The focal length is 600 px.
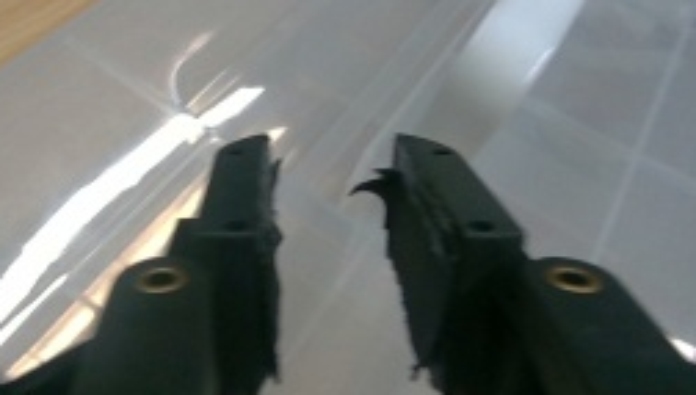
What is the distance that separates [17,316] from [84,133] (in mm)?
113

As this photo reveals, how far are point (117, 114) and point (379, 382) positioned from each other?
21.3 centimetres

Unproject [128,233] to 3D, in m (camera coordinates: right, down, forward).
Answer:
(-0.116, 0.019, 0.307)

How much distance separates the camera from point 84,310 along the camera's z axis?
11.05 inches

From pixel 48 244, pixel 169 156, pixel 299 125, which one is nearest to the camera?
pixel 48 244

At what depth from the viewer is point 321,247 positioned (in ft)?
1.069

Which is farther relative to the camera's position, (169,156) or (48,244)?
(169,156)

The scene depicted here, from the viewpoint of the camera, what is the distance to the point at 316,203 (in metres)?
0.340

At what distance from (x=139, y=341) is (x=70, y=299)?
0.819ft

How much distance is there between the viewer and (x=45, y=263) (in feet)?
0.945

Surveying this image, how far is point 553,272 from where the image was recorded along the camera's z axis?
0.080 metres

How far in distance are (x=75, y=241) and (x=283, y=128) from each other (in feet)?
0.447

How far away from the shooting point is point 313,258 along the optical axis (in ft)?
1.053

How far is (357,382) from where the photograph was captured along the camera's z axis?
0.951 ft

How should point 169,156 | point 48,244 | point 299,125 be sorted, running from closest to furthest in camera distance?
1. point 48,244
2. point 169,156
3. point 299,125

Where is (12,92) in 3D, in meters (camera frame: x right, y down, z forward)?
(-0.200, -0.063, 0.339)

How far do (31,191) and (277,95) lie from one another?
155mm

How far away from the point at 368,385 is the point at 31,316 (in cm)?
16.5

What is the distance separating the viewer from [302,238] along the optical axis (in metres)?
0.326

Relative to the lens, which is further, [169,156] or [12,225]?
[169,156]

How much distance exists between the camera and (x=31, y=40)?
1.210 ft

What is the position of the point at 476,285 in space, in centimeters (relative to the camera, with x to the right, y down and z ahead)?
(1.7, 1.2, 8.2)
